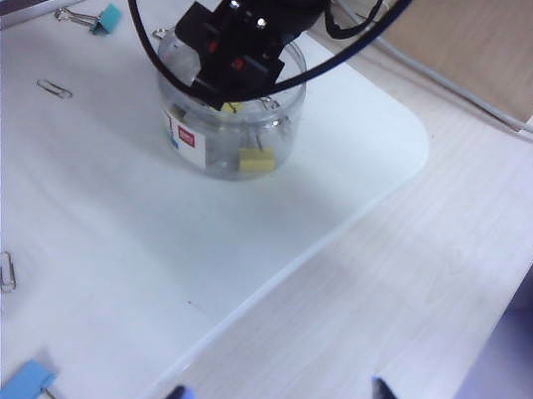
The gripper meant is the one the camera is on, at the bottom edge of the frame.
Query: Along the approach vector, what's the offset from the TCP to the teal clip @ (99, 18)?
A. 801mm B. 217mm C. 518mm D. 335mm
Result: D
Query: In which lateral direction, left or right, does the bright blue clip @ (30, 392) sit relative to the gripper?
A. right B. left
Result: B
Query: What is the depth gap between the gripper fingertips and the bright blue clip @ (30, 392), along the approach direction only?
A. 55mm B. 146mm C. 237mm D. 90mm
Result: D
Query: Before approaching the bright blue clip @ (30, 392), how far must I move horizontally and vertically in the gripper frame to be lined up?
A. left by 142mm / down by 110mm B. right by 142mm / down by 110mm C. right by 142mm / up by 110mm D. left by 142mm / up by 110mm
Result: A
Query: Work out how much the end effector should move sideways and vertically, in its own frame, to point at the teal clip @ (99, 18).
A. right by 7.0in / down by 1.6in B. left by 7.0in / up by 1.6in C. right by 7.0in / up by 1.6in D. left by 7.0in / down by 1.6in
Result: B
